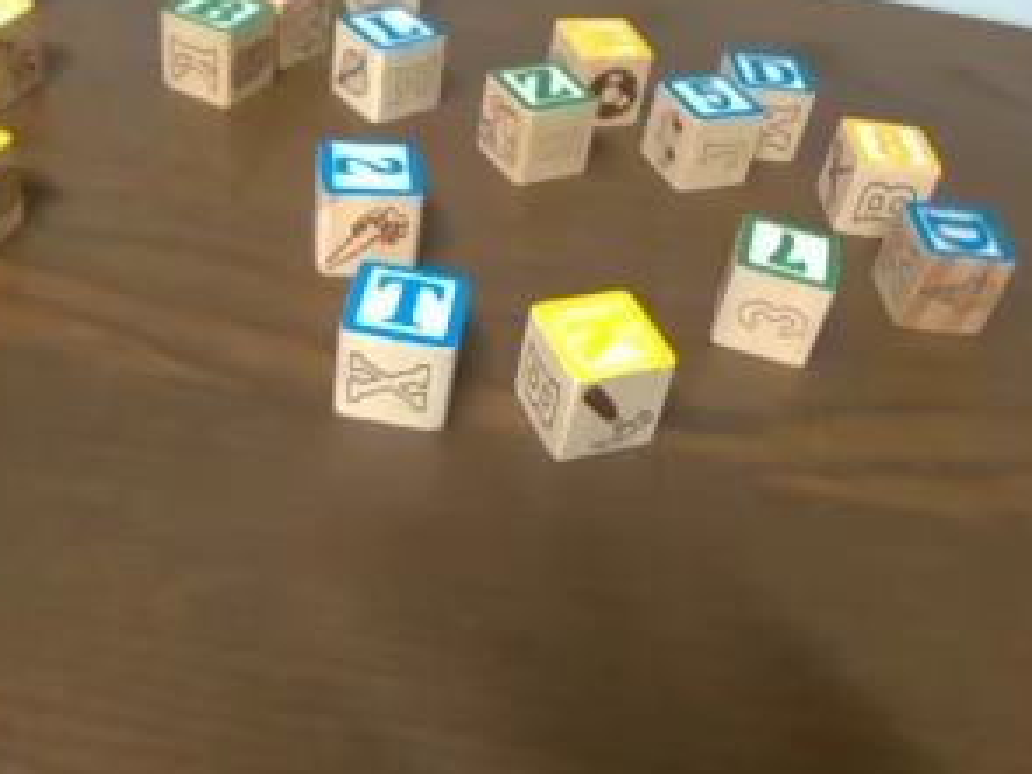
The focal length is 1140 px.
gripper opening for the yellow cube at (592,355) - 4.2 cm
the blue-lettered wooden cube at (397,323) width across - 3.0 cm
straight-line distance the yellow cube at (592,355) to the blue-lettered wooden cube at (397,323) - 4.9 cm
